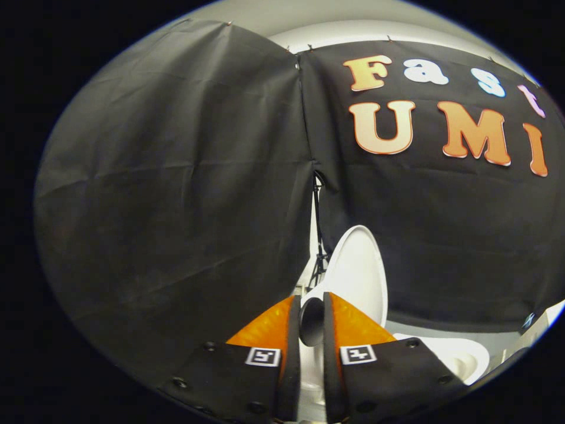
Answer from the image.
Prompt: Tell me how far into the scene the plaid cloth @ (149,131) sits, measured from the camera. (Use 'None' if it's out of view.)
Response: None

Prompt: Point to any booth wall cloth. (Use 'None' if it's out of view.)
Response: (178,195)

